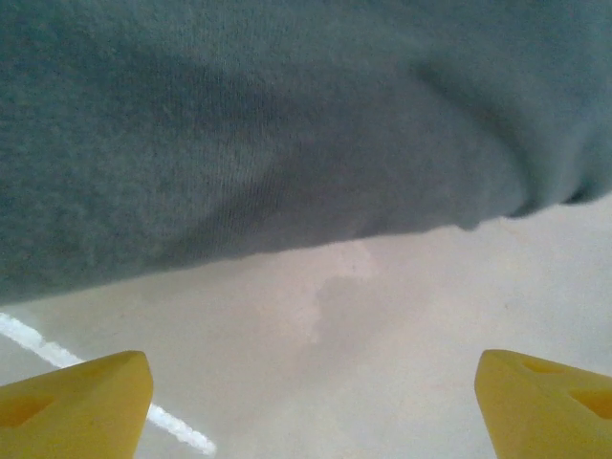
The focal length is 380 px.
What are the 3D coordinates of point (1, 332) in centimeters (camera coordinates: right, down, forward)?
(-8.8, 3.0, 10.7)

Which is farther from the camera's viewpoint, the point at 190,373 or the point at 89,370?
the point at 190,373

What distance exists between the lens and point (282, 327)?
0.14 m

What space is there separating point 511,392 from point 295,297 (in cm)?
8.2

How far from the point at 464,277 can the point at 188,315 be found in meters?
0.13

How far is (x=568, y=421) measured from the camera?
0.06m

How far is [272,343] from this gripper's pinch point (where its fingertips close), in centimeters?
5.4

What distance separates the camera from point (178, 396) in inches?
5.27

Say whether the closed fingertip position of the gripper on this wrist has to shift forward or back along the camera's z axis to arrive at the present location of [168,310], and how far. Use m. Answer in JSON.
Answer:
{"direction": "forward", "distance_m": 0.032}

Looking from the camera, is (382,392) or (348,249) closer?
(348,249)

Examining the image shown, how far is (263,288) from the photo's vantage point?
13.8 cm

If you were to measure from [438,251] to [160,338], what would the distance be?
0.12 metres

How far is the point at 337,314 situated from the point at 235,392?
0.163 feet

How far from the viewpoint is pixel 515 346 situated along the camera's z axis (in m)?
0.21

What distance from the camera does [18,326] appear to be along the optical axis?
0.355ft

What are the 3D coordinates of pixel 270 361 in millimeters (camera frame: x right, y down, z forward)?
(-14, 52, 147)

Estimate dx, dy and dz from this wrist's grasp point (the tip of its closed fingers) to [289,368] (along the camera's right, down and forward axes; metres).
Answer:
(-0.009, 0.021, 0.058)

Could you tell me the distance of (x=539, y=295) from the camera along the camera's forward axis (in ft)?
0.70

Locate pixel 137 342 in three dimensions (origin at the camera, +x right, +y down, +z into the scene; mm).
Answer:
(-56, 38, 123)

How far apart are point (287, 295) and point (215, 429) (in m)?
0.06

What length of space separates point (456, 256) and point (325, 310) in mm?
70

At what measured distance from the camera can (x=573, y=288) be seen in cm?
22.6

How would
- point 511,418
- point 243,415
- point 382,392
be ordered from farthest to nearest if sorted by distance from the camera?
point 382,392, point 243,415, point 511,418

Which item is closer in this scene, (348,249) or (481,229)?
(348,249)

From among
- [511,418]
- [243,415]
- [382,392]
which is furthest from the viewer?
[382,392]

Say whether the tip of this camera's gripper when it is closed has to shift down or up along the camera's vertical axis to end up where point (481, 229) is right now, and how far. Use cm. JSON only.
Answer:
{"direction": "up", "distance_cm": 3.5}

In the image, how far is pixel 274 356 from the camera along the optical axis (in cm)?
14.7
